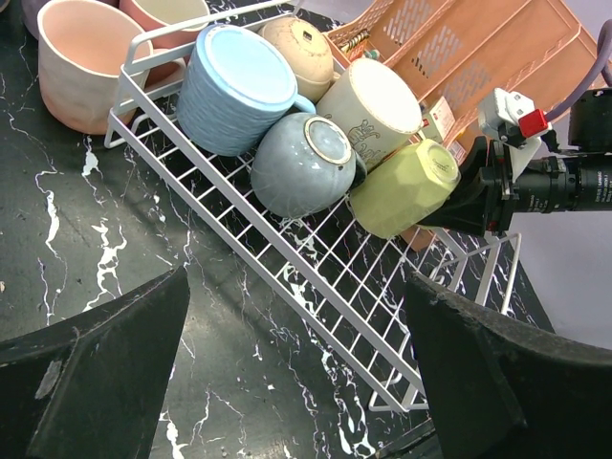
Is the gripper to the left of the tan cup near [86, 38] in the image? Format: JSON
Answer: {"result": false}
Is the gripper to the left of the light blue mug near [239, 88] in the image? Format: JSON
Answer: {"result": false}
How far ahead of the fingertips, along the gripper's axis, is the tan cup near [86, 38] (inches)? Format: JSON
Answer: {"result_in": 10.8}
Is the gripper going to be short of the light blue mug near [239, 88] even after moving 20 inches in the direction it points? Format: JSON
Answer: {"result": false}
